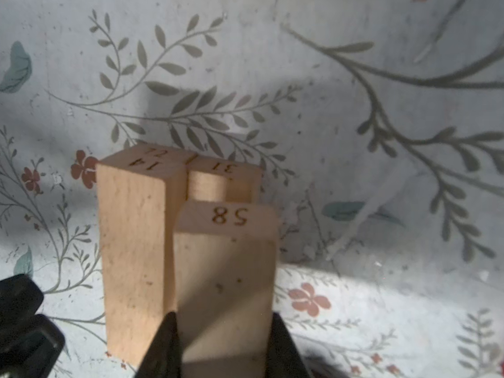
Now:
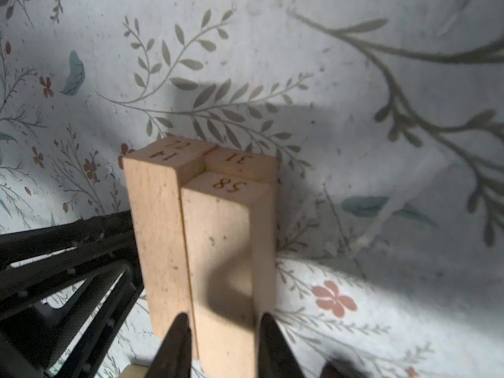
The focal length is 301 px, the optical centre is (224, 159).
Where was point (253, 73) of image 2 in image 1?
[241, 82]
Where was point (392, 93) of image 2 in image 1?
[374, 109]
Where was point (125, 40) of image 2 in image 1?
[91, 36]
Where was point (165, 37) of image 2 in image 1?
[143, 37]
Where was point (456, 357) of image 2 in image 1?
[414, 338]
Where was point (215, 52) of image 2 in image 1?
[201, 58]
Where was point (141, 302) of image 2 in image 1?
[92, 328]
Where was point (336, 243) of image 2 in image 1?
[314, 246]
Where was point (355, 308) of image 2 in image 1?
[329, 306]
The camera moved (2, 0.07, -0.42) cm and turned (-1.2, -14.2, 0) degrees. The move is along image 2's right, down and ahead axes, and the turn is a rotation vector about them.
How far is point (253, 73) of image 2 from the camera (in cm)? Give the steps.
Same point in image 1: (241, 82)
Lens distortion: small, but non-square pixels can throw off triangulation
Depth by eye ≈ 9.8 cm
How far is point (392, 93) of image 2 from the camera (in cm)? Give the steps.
Same point in image 1: (374, 109)
Lens distortion: small
Corrected for the turn = (374, 109) rotated by (1.2, 14.2, 0) degrees = (484, 93)
Disparity in x = 484 - 392 = 92 px
Pixels from centre = 484 - 224 = 260 px
Depth = (focal length · move right - pixels from centre · move ahead) / disparity = (301 · 2 - 260 · (-0.42)) / 92 = (602 - (-109.2)) / 92 = 711.2 / 92 = 7.7 cm
